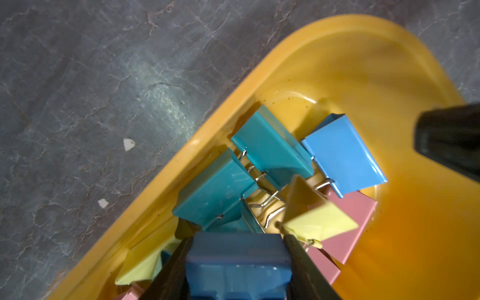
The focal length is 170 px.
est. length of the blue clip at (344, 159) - 5.2 cm
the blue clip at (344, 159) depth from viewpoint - 11.6 cm
